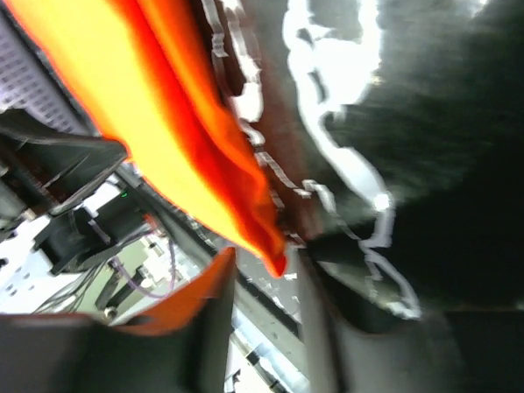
Question: How far forward must the end effector still travel before its fingertips come level with the orange cloth at <127, 52>?
A. 28mm
B. 6mm
C. 3mm
D. 13mm
Answer: A

Question: Left or right: which way must the jaws travel to line up with the orange cloth at <127, 52>?
A. right
B. left
Answer: B

